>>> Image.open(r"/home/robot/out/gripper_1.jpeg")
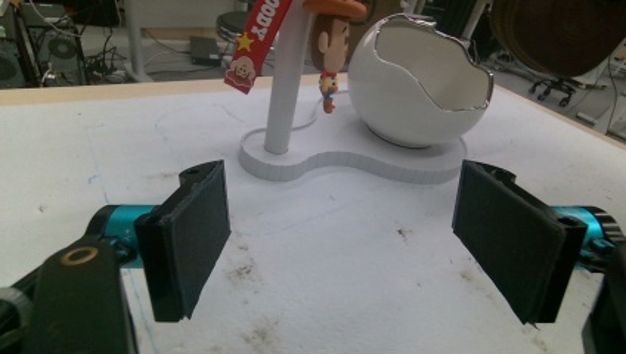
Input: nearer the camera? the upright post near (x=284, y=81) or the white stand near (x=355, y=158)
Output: The upright post.
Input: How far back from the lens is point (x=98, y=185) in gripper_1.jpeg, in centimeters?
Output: 21.4 cm.
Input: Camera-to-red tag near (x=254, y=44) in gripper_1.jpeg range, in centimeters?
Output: 18.9 cm.
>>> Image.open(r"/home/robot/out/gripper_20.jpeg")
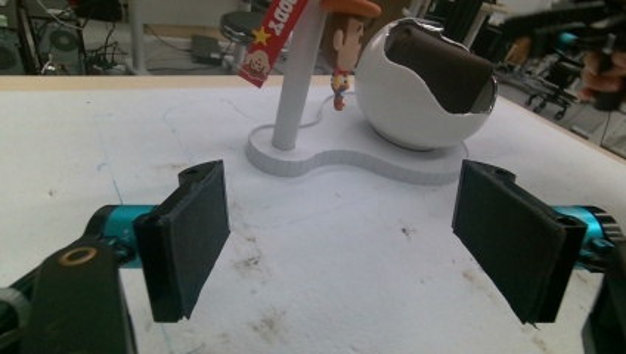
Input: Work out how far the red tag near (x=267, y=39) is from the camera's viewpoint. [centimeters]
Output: 19.2 cm.
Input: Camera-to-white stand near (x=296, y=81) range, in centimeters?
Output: 23.5 cm.
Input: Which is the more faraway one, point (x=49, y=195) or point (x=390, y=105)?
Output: Point (x=390, y=105).
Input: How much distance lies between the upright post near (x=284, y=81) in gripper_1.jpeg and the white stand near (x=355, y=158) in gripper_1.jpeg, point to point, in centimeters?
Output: 9.9 cm.
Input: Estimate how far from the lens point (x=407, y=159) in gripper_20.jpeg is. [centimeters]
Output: 30.4 cm.
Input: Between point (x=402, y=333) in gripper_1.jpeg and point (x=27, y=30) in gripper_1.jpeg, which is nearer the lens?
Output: Point (x=402, y=333) in gripper_1.jpeg.
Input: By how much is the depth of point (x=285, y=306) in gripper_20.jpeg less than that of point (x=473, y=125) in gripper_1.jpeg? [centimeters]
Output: 11.6 cm.
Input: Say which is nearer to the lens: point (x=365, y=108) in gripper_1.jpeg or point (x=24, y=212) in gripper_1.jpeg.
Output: Point (x=24, y=212) in gripper_1.jpeg.
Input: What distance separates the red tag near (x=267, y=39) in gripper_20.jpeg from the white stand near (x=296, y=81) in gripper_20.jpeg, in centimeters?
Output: 4.7 cm.
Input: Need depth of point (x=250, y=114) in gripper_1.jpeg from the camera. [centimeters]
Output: 33.3 cm.
